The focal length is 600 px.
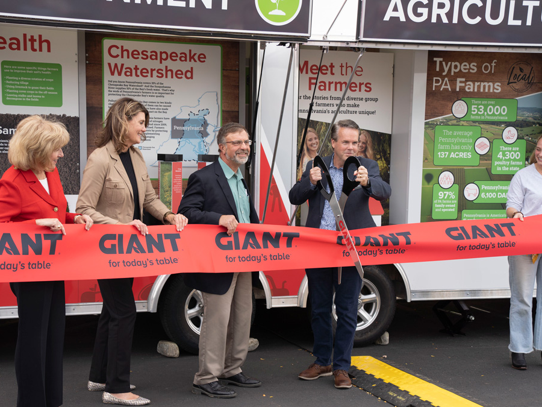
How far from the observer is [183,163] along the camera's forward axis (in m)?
5.29

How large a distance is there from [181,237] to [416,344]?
109 inches

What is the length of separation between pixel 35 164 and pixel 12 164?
0.12m

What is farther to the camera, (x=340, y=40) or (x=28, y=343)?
(x=340, y=40)

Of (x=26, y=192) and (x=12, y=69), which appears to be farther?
(x=12, y=69)

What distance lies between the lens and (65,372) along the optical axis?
15.8 feet

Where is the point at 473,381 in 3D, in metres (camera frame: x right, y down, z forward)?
(1.60, 1.41, 4.76)

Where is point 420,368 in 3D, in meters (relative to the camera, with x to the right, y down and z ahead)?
(1.25, 1.39, 5.05)

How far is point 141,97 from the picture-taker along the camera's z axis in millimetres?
5154

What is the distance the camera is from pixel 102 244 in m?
4.01

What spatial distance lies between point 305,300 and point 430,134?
1.95m

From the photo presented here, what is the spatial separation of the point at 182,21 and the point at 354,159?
159 cm

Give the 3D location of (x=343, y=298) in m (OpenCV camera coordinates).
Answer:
(0.54, 0.70, 4.45)

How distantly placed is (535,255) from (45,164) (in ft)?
12.6

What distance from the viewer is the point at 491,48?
492cm

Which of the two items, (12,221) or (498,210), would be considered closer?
(12,221)

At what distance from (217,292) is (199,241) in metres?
0.39

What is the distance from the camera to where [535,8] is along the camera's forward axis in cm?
488

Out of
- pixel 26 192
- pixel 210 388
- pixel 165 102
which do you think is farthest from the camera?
pixel 165 102

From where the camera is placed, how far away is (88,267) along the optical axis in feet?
12.9

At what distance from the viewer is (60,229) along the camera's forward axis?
3571 millimetres

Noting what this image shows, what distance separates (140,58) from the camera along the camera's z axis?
5115 mm

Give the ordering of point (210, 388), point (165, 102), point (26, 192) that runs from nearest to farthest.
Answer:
point (26, 192), point (210, 388), point (165, 102)
